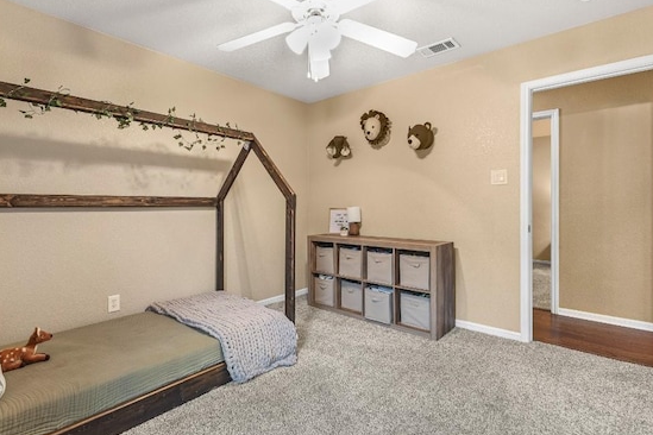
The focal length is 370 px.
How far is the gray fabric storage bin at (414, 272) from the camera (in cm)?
316.0
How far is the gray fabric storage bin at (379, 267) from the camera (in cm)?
338.5
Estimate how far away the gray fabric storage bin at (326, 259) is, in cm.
382.6
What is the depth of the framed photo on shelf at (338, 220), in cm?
421.9
